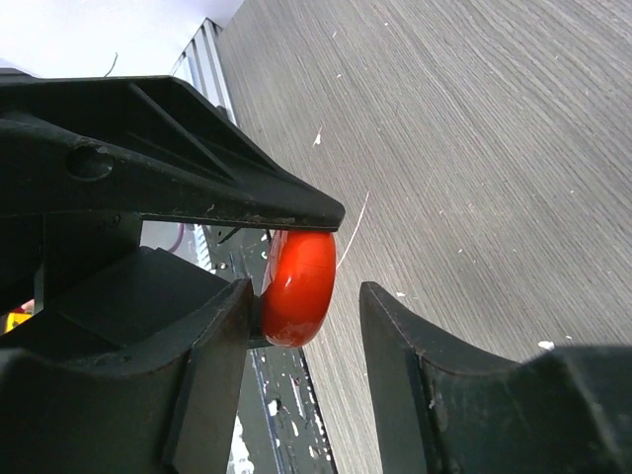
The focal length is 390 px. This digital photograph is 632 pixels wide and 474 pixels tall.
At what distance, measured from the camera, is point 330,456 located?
322 mm

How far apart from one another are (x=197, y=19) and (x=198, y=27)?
14 mm

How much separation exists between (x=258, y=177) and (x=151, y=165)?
38mm

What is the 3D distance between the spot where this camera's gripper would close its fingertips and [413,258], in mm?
176

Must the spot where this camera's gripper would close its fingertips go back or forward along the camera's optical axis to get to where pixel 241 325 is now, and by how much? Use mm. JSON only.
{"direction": "back", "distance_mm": 24}

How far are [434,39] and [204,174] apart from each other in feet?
0.97

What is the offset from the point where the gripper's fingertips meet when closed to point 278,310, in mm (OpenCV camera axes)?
(-8, 4, -25)

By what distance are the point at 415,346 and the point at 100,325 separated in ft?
0.33

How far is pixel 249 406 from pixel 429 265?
0.24 metres

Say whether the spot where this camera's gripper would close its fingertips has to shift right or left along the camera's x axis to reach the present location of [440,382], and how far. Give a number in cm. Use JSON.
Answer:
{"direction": "right", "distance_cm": 2.1}

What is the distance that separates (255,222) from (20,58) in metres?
0.71

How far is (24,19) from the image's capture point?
561 millimetres

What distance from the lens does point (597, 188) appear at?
0.23m

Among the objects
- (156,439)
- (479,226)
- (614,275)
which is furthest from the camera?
(479,226)

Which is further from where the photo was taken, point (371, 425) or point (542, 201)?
point (371, 425)

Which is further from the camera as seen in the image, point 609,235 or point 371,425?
point 371,425

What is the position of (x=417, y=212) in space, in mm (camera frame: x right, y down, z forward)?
(85, -23, 310)

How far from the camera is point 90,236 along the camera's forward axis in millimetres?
136

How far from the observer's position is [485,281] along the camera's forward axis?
26.4 centimetres

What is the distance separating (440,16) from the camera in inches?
12.98

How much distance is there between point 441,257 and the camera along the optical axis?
0.29 metres

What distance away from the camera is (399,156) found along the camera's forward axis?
0.33 m

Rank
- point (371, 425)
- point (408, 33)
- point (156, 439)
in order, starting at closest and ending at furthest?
point (156, 439), point (371, 425), point (408, 33)

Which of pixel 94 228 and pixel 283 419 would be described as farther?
pixel 283 419

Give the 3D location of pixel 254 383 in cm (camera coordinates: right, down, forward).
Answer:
(-5.8, 14.6, 39.6)

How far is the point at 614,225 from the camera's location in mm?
221

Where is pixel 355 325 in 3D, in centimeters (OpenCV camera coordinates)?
(3.8, 7.1, 33.0)
